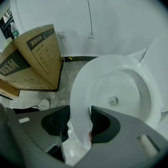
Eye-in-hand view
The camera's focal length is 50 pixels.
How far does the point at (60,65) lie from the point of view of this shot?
567 millimeters

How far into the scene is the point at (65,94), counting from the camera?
511 millimeters

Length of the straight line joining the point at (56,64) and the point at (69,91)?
324 millimeters

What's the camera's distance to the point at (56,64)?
460 millimeters

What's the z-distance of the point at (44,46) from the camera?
215 millimeters

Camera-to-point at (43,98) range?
449 millimeters

